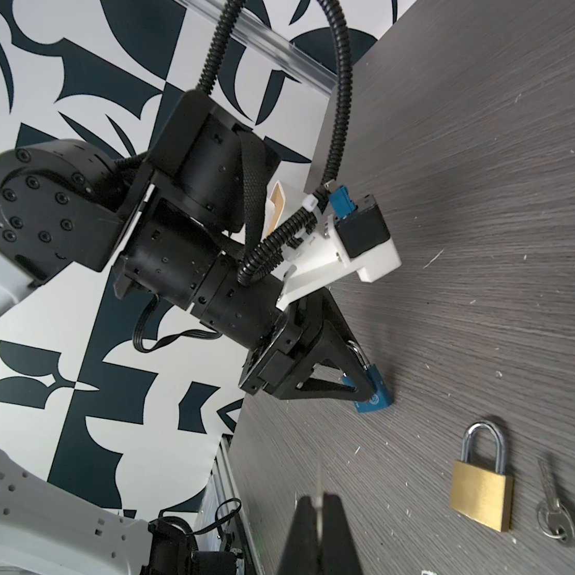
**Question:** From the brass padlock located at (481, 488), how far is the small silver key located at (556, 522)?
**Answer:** ~3.8 cm

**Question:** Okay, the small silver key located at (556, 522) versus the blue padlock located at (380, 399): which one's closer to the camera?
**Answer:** the small silver key

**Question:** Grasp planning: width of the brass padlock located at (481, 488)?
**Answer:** ~3.4 cm

